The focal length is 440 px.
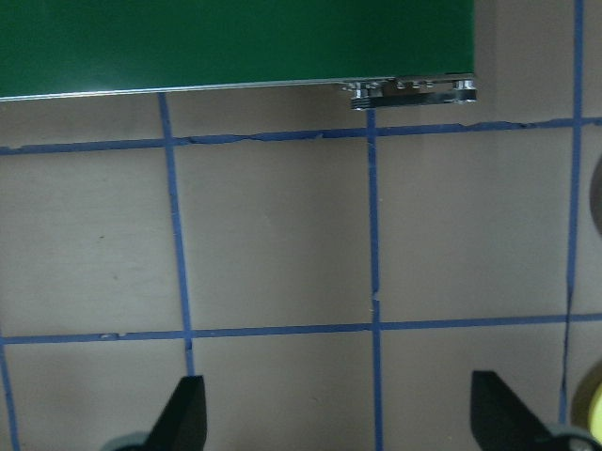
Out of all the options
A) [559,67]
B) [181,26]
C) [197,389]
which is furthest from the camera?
[559,67]

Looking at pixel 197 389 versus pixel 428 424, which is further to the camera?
pixel 428 424

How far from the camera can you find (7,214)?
1.754 feet

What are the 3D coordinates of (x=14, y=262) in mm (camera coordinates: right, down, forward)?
(-365, 48, 545)

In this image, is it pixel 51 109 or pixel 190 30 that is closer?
pixel 190 30

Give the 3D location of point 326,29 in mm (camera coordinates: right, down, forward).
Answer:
(21, -191, 424)

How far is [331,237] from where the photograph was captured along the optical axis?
535 millimetres

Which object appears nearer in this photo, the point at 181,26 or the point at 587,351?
the point at 181,26

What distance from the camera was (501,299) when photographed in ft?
1.789

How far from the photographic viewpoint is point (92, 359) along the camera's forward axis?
0.566 meters

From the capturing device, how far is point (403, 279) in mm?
543

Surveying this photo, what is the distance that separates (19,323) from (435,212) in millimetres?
547

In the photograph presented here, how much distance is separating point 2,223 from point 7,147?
9.5 centimetres

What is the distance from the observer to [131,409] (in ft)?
1.893

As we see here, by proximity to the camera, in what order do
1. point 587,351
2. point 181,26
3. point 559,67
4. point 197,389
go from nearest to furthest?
1. point 197,389
2. point 181,26
3. point 559,67
4. point 587,351

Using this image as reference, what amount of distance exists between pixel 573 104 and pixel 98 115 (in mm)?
556

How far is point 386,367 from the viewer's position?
22.17 inches

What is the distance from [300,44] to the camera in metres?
0.426

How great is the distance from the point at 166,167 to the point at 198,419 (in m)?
0.429

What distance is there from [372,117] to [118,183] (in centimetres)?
31.4

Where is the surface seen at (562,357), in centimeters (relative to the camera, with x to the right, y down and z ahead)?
(33.1, 17.1, 55.8)

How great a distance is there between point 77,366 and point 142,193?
0.817 feet

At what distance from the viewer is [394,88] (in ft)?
1.471
